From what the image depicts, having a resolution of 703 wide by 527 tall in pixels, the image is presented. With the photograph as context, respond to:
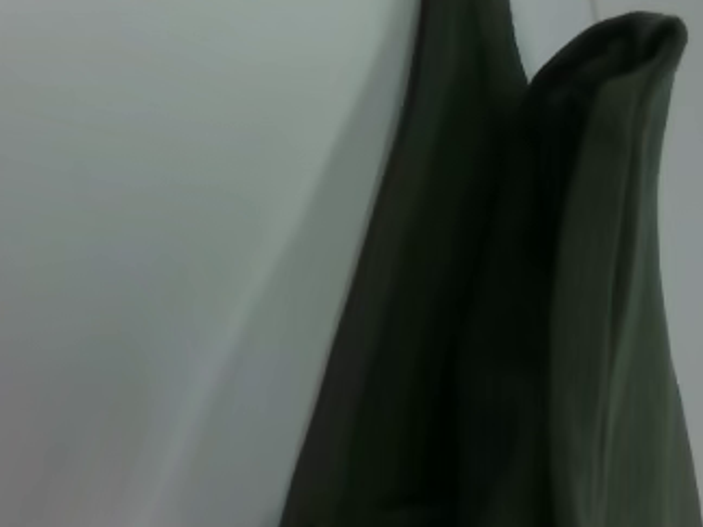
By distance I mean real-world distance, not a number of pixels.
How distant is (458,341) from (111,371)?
0.329 ft

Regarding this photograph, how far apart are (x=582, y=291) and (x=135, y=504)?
105mm

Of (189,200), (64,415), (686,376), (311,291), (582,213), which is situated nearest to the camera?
(64,415)

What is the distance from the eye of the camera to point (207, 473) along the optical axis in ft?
0.573

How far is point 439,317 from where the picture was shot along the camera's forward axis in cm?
23.9

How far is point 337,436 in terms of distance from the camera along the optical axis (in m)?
0.204

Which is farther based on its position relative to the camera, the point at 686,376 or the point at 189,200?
the point at 686,376

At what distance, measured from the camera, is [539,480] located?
8.44 inches

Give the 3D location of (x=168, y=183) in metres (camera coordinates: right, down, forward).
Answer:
(-0.023, -0.010, 0.167)

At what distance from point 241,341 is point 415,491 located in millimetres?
52

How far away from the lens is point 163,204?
0.166m

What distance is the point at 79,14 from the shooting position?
0.149 meters

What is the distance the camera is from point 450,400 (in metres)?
0.237

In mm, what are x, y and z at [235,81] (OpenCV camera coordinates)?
(-16, -26, 185)

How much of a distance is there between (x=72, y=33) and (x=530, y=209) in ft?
0.448

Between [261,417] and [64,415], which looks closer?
[64,415]

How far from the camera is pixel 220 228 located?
179mm

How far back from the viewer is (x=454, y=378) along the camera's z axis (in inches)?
9.36

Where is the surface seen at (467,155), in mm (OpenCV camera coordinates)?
(22, -21, 258)

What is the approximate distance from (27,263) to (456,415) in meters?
0.111

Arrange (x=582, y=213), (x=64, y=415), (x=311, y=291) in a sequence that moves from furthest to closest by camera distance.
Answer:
(x=582, y=213)
(x=311, y=291)
(x=64, y=415)

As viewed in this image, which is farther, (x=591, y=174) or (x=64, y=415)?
(x=591, y=174)

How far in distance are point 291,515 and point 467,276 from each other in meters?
0.074
